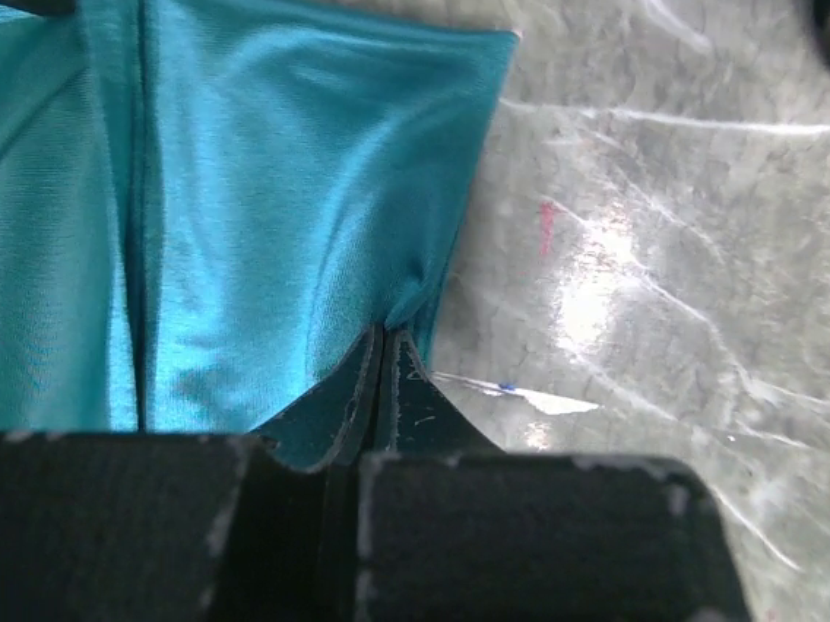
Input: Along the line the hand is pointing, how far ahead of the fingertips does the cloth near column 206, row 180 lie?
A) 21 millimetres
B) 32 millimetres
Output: B
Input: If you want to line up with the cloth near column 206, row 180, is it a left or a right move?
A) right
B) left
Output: B
